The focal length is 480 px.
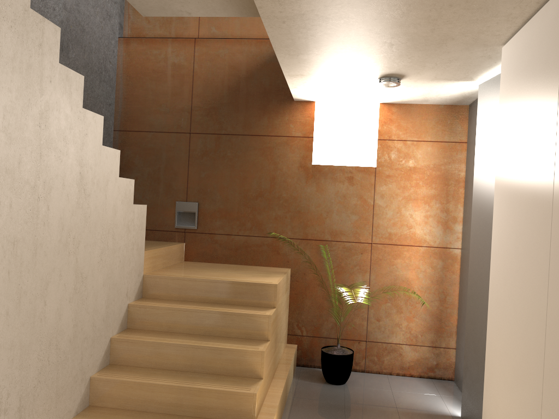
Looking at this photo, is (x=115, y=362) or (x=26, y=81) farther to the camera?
(x=115, y=362)

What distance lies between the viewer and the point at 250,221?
4666mm

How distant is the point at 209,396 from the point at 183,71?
3135 mm

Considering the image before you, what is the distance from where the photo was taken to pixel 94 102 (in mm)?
4445

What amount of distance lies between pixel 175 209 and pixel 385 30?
278 cm

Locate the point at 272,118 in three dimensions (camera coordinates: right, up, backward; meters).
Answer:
(-0.07, 0.87, -4.64)

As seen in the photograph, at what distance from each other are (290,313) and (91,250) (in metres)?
2.21

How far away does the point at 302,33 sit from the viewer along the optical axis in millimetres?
2840

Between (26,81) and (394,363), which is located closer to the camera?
(26,81)

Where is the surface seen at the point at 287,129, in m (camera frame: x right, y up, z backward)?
(0.08, 0.77, -4.62)

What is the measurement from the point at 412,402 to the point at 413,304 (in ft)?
3.03

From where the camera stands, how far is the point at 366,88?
13.1 ft

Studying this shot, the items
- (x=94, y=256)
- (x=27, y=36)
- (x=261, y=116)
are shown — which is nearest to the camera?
(x=27, y=36)

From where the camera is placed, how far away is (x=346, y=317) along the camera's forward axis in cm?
455

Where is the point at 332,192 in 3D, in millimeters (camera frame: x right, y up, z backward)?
(497, 157, -4568)

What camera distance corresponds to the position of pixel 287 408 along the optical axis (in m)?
3.63

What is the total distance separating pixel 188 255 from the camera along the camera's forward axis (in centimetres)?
474

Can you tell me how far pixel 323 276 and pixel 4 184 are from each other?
3.02 meters

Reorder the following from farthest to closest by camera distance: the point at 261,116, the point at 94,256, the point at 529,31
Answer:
1. the point at 261,116
2. the point at 94,256
3. the point at 529,31

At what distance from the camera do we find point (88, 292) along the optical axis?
2928mm

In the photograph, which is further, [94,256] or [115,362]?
[115,362]

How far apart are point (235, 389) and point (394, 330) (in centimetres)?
205

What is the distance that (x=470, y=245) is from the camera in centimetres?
362
